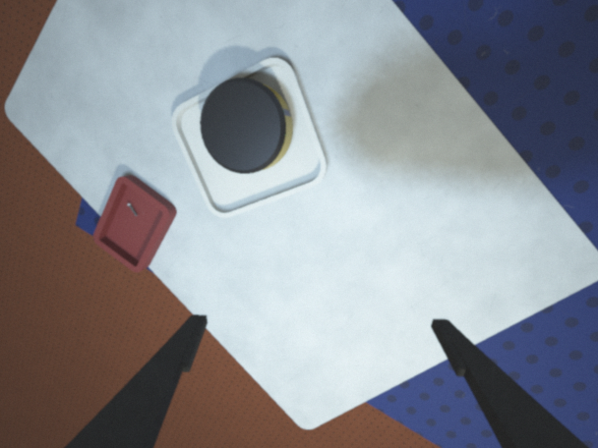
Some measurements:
- Which is nearer to us in this shot, the tray at pixel (267, 184) or the spot at (11, 14)?
- The tray at pixel (267, 184).
- what depth is the can at pixel (246, 126) at
- 28 cm.
- What depth would a depth sensor at the camera report for the spot at (12, 342)?
- 162 cm.
- For the log: distance between the tray at pixel (267, 184) and the can at pixel (246, 126)?
- 7 cm.
- Which would the camera see as farther away: the spot at (519, 176) or the spot at (89, 241)?
- The spot at (89, 241).
- Estimate the distance between the camera and the spot at (8, 331).
- 161 cm.
- Estimate depth: the spot at (205, 394).
- 141 cm.
- the spot at (138, 341) further than 100 cm from cam
Answer yes or no.
- Yes.
